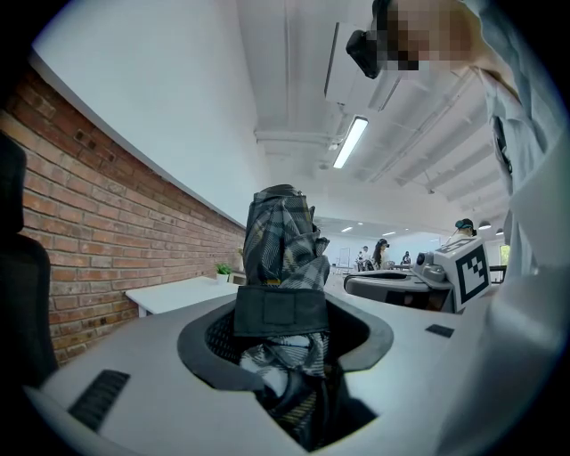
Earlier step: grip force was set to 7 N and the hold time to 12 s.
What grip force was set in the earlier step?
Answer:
7 N
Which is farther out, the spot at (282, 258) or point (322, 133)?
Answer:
point (322, 133)
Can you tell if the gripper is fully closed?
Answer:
No, the plaid item hides that.
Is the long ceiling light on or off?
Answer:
The long ceiling light is on.
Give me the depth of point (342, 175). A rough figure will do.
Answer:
3.5 meters
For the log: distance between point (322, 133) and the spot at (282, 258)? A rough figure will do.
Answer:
2.3 meters
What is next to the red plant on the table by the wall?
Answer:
The plant is green, not red.
